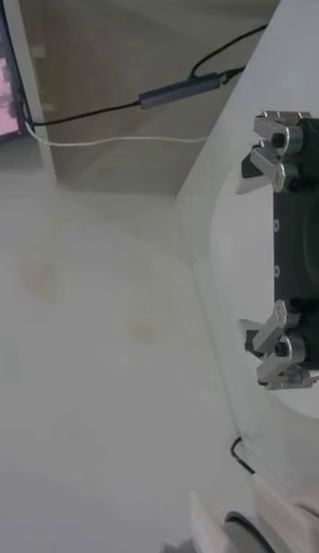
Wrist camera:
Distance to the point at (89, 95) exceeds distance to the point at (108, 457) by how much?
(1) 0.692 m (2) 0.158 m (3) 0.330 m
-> 2
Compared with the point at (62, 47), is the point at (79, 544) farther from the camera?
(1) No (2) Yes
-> 1
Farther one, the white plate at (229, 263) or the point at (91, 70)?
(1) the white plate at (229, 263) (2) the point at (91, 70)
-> 2
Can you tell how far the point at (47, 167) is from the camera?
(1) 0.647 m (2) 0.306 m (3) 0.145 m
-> 1
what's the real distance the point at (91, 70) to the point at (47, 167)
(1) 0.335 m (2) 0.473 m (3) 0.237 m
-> 1
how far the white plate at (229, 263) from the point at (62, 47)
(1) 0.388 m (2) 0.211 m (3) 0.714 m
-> 3
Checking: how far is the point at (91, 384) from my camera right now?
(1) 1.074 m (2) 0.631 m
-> 2
